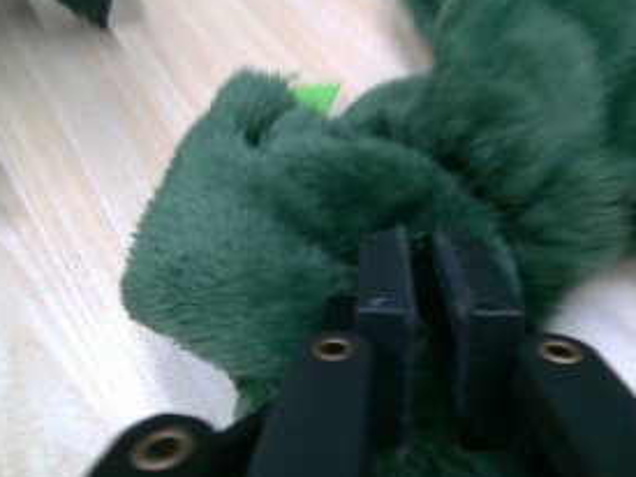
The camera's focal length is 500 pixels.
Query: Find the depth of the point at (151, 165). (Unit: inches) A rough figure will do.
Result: 7
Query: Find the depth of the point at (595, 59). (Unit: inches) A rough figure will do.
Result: 4
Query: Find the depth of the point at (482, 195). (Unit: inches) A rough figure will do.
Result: 4
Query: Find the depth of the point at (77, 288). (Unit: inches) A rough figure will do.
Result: 6
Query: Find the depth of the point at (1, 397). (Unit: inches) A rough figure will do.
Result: 6
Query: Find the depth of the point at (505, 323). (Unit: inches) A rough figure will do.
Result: 3
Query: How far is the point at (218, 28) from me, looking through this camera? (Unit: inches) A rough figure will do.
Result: 8
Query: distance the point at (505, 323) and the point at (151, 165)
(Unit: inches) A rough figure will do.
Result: 5
